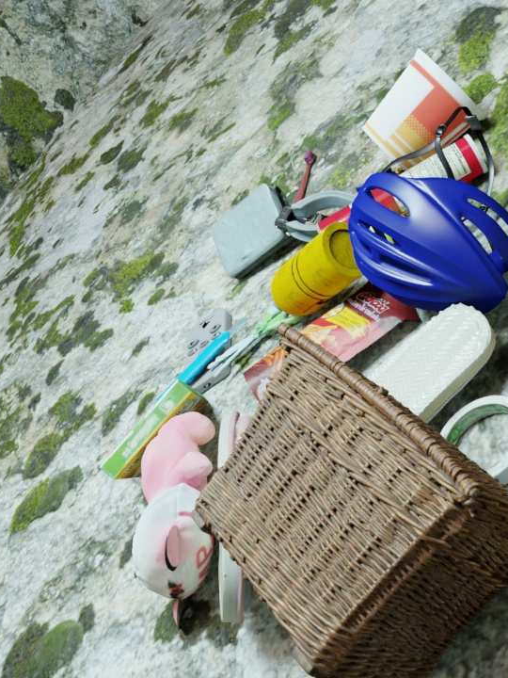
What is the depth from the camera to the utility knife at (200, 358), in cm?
115.8
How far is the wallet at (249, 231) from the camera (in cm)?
128.8
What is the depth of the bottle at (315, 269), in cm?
105.3
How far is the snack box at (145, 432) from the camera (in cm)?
104.9
